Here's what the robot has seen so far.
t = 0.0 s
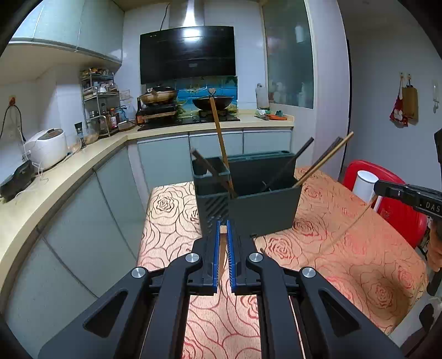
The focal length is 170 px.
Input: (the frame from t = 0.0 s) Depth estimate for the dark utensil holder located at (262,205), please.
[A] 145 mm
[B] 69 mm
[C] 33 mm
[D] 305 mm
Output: [D] 305 mm
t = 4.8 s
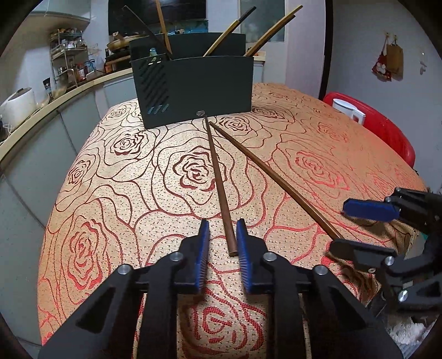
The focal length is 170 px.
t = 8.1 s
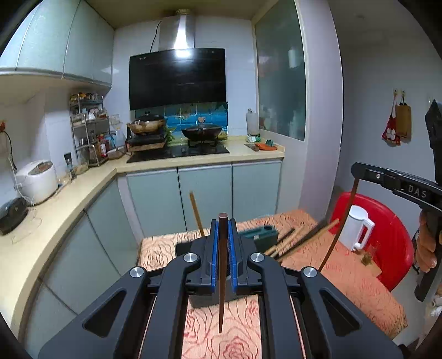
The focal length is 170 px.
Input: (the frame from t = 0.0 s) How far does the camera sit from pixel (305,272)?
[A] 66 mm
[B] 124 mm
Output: [A] 66 mm
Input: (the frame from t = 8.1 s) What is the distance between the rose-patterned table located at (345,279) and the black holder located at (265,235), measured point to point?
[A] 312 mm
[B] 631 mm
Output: [A] 312 mm
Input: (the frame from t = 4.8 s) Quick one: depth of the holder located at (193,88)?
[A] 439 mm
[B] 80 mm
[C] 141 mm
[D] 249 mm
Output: [D] 249 mm
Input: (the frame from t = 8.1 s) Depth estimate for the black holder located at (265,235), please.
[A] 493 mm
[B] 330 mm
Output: [B] 330 mm
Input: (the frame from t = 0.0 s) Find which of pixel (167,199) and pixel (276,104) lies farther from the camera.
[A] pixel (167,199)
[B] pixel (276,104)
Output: [B] pixel (276,104)
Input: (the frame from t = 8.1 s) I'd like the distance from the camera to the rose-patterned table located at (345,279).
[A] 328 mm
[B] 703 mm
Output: [A] 328 mm
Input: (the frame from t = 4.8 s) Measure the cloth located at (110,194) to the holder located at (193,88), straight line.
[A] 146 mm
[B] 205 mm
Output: [B] 205 mm
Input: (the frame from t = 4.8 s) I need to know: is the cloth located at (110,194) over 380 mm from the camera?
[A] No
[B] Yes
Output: [A] No
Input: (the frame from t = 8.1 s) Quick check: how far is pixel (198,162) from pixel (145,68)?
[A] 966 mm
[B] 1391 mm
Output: [A] 966 mm
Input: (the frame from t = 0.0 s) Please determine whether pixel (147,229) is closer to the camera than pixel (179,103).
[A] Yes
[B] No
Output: [A] Yes
